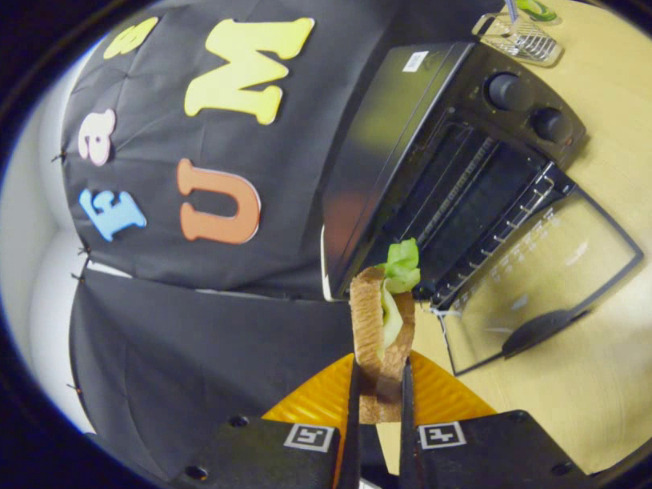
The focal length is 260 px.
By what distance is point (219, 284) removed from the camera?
3.352ft

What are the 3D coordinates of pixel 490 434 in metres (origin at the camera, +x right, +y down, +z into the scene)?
(0.042, 0.061, 0.042)

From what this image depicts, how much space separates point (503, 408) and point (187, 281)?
1162mm

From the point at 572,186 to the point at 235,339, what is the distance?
1057 millimetres

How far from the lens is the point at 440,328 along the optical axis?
0.380 meters

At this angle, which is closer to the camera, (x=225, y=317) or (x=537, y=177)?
(x=537, y=177)

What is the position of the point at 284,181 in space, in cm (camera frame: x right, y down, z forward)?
(-11.8, -19.5, 69.1)

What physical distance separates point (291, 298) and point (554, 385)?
3.064ft

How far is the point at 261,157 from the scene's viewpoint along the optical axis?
2.128 feet

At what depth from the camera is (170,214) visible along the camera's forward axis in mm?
807

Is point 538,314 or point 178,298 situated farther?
point 178,298

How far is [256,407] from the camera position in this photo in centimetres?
76.7

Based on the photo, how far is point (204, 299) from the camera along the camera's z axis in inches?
37.88

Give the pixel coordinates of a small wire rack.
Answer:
(524, 39)

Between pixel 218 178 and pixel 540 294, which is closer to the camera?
pixel 540 294

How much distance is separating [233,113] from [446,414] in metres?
0.741

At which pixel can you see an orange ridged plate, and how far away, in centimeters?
[324,397], 8.7 centimeters

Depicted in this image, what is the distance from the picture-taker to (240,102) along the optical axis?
0.549 meters

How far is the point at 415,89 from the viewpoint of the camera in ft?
0.522

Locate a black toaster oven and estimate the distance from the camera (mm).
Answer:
[421, 161], 179 mm
